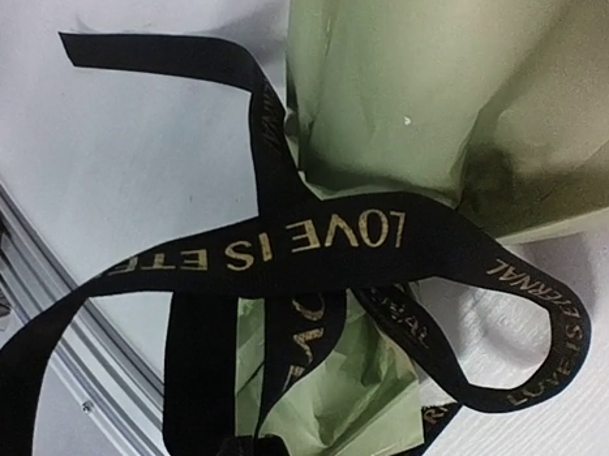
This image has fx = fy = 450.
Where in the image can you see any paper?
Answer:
(457,60)
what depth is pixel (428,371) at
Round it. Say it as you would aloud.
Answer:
Six inches.
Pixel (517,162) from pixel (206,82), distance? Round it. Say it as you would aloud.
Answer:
Seven inches.
